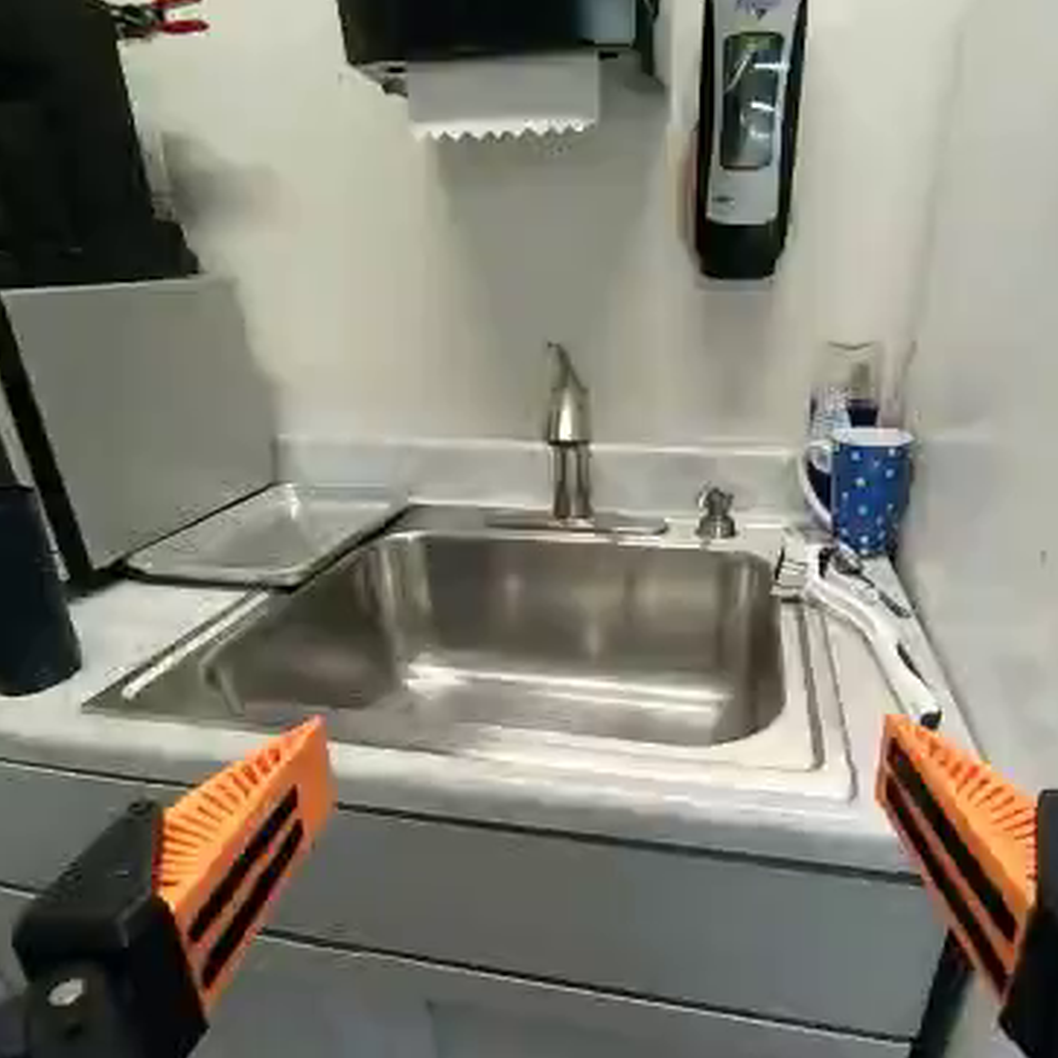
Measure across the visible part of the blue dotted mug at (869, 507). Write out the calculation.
Physical span ≈ 14.6 cm
Opposite edges: (868, 555), (873, 430)
Span in the image = √((873 - 868)² + (555 - 430)²) = 125 px
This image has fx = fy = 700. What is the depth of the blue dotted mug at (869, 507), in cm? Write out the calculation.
Distance = focal length · physical span / span in the image = 700 · 14.6 / 125 = 81.8 cm
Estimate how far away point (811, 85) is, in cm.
76.6
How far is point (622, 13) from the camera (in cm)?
62.3
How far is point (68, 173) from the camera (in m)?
0.74
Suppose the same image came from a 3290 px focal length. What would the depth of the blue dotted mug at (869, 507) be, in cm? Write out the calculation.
Distance = focal length · physical span / span in the image = 3290 · 14.6 / 125 = 384.3 cm
